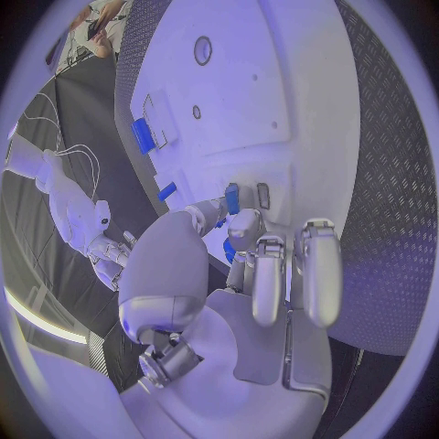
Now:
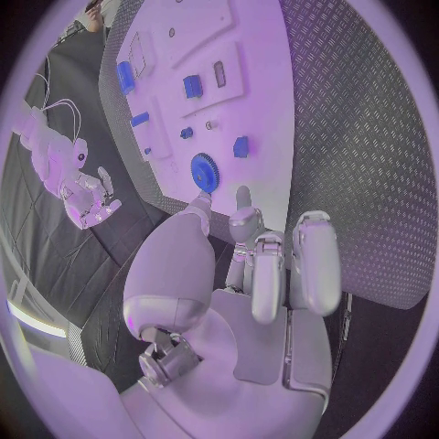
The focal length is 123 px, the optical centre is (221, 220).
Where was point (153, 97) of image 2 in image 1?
[178, 168]
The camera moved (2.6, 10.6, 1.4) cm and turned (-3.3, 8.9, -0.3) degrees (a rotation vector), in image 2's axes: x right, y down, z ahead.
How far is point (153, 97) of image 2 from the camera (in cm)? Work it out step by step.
Same point in image 1: (178, 168)
Lens distortion: too large to triangulate
Depth by eye ≈ 17.4 cm
